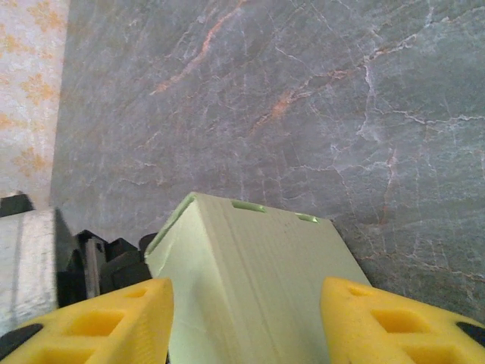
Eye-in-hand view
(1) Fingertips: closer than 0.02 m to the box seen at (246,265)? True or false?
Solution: True.
